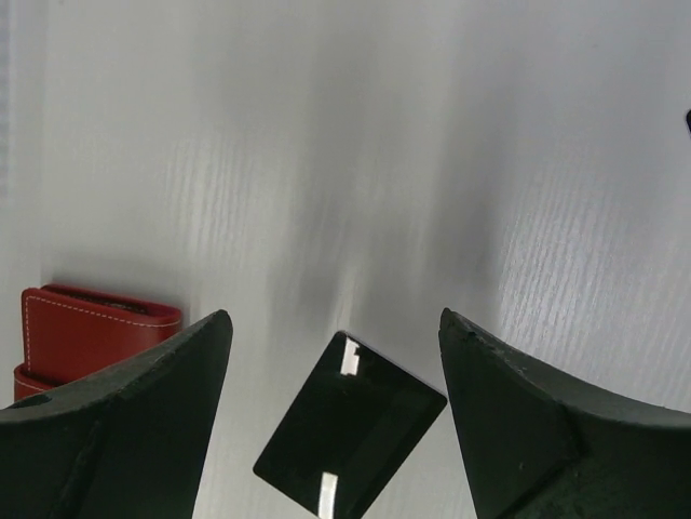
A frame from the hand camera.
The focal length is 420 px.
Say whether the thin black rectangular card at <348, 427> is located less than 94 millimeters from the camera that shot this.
No
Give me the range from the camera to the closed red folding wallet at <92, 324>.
Roughly 182 millimeters
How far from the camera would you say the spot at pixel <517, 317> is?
Roughly 159 millimeters
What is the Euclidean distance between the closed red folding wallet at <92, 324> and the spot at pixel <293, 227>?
Roughly 98 millimeters
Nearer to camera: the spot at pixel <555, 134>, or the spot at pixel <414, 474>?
The spot at pixel <555, 134>
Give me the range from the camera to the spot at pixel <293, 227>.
Roughly 171 millimeters
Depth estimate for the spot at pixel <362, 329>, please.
Roughly 173 millimeters
